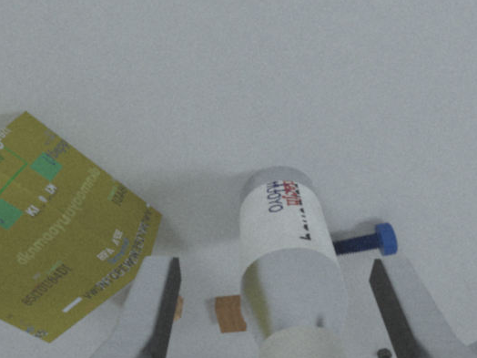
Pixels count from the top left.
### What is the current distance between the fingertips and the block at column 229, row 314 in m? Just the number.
0.140

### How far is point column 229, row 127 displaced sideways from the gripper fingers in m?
left 0.018

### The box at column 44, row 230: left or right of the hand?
left

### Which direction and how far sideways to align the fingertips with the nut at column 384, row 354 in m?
right 0.098

